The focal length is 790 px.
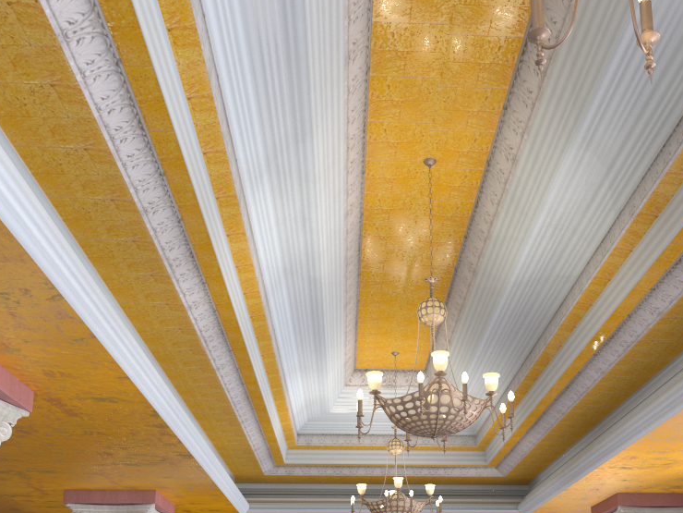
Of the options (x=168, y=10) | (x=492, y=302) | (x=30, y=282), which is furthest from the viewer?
(x=492, y=302)

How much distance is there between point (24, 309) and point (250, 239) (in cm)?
169

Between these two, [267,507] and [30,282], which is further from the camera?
[267,507]

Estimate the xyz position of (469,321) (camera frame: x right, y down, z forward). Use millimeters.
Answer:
(1267, 623, 7922)

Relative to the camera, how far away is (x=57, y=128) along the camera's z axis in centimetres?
393

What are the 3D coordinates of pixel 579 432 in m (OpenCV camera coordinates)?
(2.65, 1.89, 8.53)

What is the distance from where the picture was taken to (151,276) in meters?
5.26

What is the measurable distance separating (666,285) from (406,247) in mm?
2520

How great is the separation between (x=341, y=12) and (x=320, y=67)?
289mm

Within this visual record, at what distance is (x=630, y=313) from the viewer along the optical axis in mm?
5858

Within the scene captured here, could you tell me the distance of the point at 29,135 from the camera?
399 centimetres

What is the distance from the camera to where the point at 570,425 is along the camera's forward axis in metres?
8.30

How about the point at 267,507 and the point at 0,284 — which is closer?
the point at 0,284

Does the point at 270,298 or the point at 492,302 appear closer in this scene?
the point at 270,298

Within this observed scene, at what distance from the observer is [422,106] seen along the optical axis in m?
5.60

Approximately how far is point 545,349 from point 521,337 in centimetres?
46

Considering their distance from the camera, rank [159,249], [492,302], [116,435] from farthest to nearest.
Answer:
[492,302] → [116,435] → [159,249]

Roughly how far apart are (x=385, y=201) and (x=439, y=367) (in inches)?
79.1

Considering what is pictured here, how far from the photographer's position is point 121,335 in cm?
491

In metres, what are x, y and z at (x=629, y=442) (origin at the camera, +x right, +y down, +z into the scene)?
(2.58, 1.61, 6.81)

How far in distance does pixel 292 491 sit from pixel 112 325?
7.24 m

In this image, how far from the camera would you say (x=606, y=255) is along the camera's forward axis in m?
5.57

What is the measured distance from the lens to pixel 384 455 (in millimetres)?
10555
